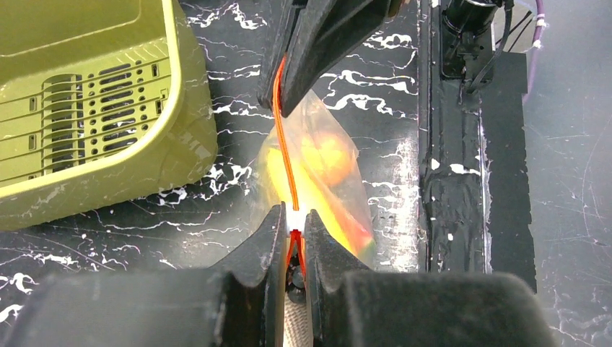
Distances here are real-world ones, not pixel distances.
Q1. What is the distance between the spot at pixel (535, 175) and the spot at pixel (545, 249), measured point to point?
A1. approximately 92 millimeters

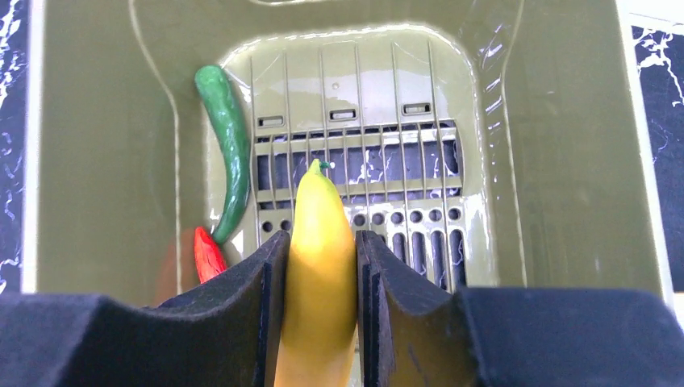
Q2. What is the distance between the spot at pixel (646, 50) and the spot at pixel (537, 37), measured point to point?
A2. approximately 189 millimeters

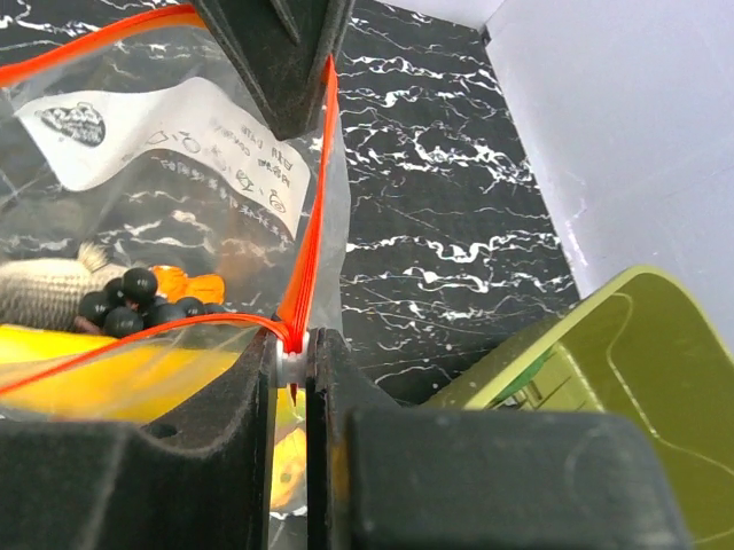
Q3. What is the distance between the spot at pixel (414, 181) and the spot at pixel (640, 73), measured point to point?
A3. approximately 320 millimeters

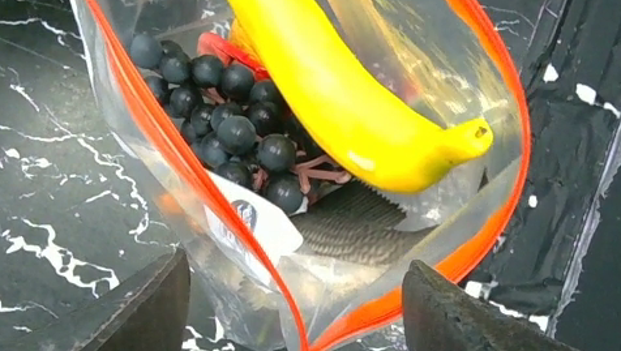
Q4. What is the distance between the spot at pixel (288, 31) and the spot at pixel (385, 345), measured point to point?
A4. approximately 228 millimeters

